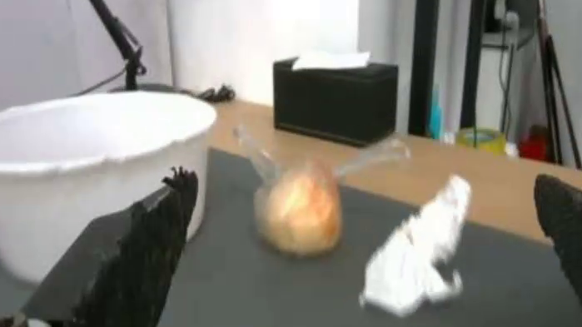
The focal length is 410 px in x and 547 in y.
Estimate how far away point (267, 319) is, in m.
0.332
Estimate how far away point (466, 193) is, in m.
0.420
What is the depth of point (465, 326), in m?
0.333
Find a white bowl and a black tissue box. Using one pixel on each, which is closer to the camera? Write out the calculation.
White bowl: pixel (51, 165), depth ≈ 31.1 cm
Black tissue box: pixel (340, 105), depth ≈ 71.7 cm
Depths: 31.1 < 71.7
Closer to the camera: white bowl
